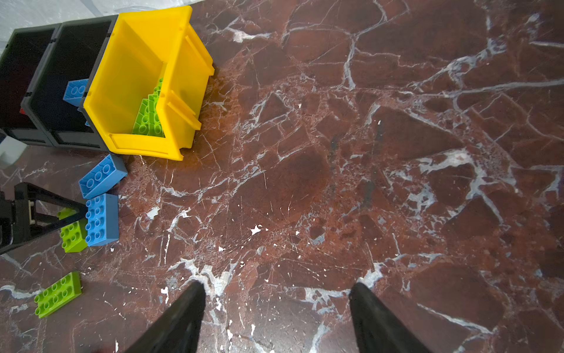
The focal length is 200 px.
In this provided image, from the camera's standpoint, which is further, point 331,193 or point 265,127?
point 265,127

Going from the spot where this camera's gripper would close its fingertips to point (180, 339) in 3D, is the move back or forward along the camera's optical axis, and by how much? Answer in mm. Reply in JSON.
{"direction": "back", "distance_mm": 22}

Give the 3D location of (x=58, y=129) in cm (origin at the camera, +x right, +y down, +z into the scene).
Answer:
(-34.0, -7.0, 31.1)

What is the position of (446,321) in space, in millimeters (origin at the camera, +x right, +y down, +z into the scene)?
(161, 126, 186)

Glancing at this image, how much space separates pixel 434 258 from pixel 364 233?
2.63 inches

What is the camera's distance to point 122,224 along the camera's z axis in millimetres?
294

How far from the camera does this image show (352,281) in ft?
0.692

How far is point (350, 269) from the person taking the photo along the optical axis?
0.214 m

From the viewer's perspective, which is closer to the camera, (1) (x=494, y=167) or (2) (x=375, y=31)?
(1) (x=494, y=167)

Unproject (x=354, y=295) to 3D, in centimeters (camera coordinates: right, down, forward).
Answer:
(3.7, 5.1, 9.2)

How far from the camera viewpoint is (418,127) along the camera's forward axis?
23.3 cm

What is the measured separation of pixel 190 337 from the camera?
8.2cm

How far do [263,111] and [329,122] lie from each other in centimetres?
9.3

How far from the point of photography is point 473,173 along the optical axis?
0.688 feet

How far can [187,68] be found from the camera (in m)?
0.268

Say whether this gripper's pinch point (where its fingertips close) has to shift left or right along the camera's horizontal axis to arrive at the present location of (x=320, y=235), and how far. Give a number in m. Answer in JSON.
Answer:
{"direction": "right", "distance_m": 0.052}

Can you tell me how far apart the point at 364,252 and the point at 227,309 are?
6.64 inches

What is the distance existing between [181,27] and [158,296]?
32.1 centimetres

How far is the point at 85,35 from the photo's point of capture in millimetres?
318

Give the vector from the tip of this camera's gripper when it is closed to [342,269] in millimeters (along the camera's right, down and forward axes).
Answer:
(73, 43, 121)

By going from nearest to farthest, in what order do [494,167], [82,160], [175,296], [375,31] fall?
[494,167] < [175,296] < [375,31] < [82,160]

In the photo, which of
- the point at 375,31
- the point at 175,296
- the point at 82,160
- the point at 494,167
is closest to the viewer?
the point at 494,167

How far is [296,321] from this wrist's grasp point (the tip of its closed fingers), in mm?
153

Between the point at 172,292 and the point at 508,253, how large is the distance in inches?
14.36

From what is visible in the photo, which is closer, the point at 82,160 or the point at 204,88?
the point at 204,88

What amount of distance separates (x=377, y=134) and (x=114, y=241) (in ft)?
1.271

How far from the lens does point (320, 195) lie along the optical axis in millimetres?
240
